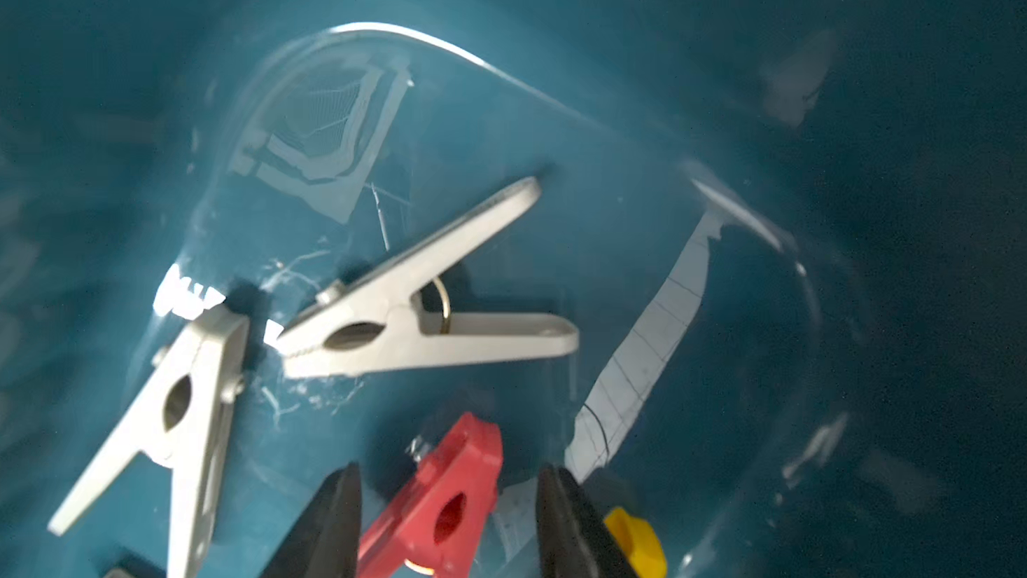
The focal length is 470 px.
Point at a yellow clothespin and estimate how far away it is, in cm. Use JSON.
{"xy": [631, 531], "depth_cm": 9.9}
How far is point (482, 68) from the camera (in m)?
0.087
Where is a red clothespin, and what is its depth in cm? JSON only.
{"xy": [426, 531], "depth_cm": 9.4}
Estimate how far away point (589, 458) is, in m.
0.103
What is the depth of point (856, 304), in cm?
9.6
